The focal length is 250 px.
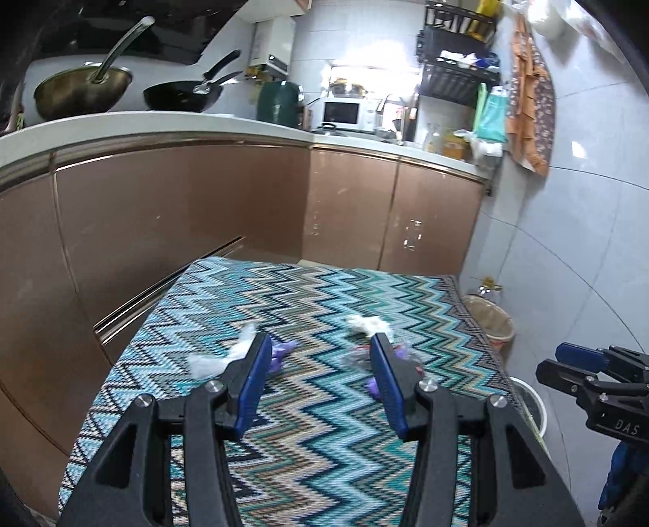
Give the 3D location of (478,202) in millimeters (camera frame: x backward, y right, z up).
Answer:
(-1028, 782, 353)

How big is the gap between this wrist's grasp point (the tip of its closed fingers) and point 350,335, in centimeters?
25.4

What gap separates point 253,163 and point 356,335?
0.654 meters

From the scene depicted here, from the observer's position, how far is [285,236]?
45.81 inches

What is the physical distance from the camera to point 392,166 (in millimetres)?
1102

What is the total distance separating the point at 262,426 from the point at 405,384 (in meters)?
0.209

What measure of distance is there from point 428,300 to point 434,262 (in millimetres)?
861

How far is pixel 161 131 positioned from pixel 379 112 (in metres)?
1.229

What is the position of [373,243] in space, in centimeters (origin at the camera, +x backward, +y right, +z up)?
(-130.3, 27.7, 15.7)

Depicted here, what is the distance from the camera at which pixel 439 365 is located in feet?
1.065

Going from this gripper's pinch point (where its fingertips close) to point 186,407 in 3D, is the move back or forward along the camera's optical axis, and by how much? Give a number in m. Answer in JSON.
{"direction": "back", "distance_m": 0.069}

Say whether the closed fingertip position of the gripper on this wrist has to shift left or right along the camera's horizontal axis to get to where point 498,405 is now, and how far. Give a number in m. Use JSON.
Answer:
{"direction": "right", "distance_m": 0.060}

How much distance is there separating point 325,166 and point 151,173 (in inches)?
37.60

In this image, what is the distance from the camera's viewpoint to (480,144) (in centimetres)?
77.1

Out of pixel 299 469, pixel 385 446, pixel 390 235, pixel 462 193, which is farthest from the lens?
pixel 390 235

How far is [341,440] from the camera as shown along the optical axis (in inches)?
8.56

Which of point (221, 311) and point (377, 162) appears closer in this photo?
point (221, 311)

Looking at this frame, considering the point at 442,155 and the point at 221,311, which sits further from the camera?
the point at 442,155

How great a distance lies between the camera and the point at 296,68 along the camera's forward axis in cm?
143.3

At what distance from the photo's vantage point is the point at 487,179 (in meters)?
0.934

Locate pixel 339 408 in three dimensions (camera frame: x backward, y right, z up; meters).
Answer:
(-0.255, 0.021, -0.155)

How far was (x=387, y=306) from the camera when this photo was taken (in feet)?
1.475

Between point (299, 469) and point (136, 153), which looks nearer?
point (299, 469)

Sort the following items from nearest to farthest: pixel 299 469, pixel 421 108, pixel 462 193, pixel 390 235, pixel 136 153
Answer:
pixel 299 469, pixel 136 153, pixel 462 193, pixel 390 235, pixel 421 108

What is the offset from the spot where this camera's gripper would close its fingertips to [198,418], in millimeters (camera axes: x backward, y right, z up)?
(72, -36, -8)

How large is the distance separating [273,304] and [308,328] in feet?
0.267

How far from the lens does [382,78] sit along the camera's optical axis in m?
1.412
